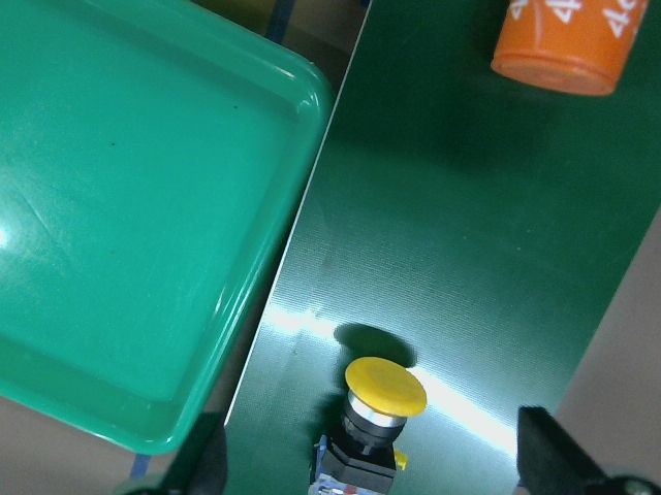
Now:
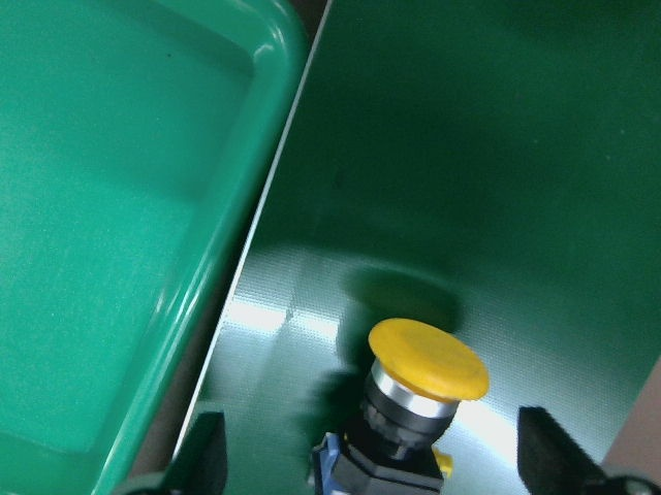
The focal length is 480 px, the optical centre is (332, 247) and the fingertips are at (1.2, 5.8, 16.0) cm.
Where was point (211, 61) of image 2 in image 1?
[266, 111]
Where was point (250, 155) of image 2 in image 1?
[292, 181]
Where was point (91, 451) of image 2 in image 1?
[171, 401]
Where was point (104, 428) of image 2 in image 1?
[181, 385]
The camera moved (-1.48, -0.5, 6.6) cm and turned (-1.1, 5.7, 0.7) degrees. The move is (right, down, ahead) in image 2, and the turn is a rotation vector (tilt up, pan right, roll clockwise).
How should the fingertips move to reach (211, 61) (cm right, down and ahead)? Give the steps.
In image 1: (266, 111)
Lens distortion: small
Without the rotation = (266, 111) rotated by (1.1, -5.7, -0.7) degrees = (214, 99)
Parallax in y = 99 - 61 = 38 px
Pixels from centre = 99 - 247 = -148 px
Depth = (focal length * move down - pixels from centre * move ahead) / parallax = (480 * (-0.5) - (-148) * 6.6) / 38 = (-240 - (-976.8)) / 38 = 736.8 / 38 = 19.4 cm
Right of the camera = (x - centre x) * depth / focal length = (211 - 332) * 19.4 / 480 = -4.9 cm
Down from the camera = (y - centre y) * depth / focal length = (61 - 247) * 19.4 / 480 = -7.5 cm
Offset = (right, down, depth) - fingertips = (-4.9, -7.5, 19.4) - (1.2, 5.8, 16.0) = (-6.1, -13.3, 3.4) cm
Between the fingers? no
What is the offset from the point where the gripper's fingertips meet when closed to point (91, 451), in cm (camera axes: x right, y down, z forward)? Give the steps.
In image 1: (171, 401)
Lens distortion: small
Without the rotation = (171, 401) rotated by (1.1, -5.7, -0.7) degrees = (119, 399)
Parallax in y = 399 - 451 = -52 px
Pixels from centre = 399 - 247 = 152 px
Depth = (focal length * move down - pixels from centre * move ahead) / parallax = (480 * (-0.5) - 152 * 6.6) / (-52) = (-240 - 1003.2) / (-52) = -1243.2 / (-52) = 23.9 cm
Right of the camera = (x - centre x) * depth / focal length = (91 - 332) * 23.9 / 480 = -12.0 cm
Down from the camera = (y - centre y) * depth / focal length = (451 - 247) * 23.9 / 480 = 10.2 cm
Offset = (right, down, depth) - fingertips = (-12.0, 10.2, 23.9) - (1.2, 5.8, 16.0) = (-13.2, 4.4, 7.9) cm
Between the fingers? no
